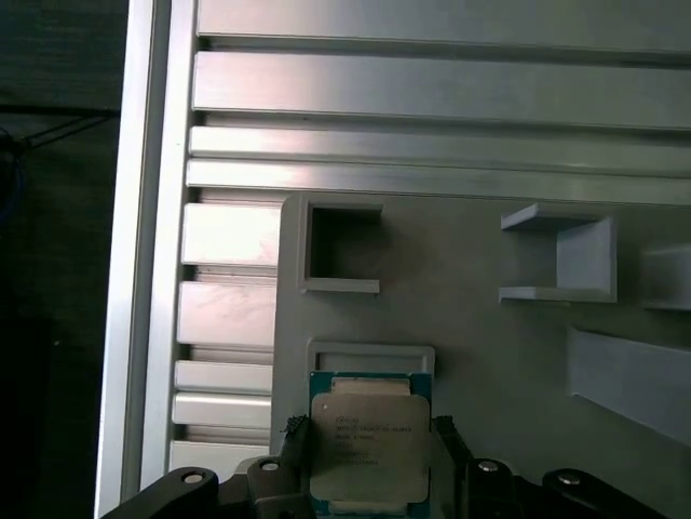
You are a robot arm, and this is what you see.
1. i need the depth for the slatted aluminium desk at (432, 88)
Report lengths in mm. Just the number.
218
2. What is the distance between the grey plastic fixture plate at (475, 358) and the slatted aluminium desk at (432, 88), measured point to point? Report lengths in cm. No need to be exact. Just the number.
14
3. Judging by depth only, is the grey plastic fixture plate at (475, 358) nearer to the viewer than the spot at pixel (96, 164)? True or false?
true
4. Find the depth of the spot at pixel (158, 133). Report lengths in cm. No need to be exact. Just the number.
22
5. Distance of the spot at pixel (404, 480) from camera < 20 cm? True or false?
true
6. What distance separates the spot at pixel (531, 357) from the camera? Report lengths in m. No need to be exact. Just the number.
0.20
